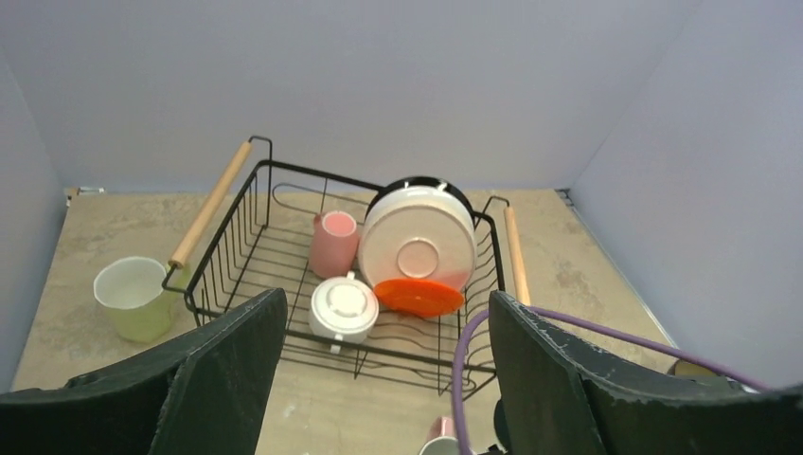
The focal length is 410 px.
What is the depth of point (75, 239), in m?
0.673
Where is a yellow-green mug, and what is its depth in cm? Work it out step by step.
Pixel: (132, 298)
Opposite edges: (116, 261), (163, 333)
Span in pixels = sqrt((163 - 116)^2 + (333 - 261)^2) = 86 px
True span: about 12.1 cm
Distance = focal length * true span / span in pixels = 410 * 12.1 / 86 = 57.7 cm
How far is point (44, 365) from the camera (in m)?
0.538
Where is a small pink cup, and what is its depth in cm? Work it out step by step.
Pixel: (335, 237)
Opposite edges: (311, 241), (356, 248)
Span in pixels = sqrt((356 - 311)^2 + (248 - 241)^2) = 46 px
True span: about 7.6 cm
Distance = focal length * true span / span in pixels = 410 * 7.6 / 46 = 67.7 cm
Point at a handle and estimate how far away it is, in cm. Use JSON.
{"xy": [185, 248], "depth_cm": 48.0}
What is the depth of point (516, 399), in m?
0.110
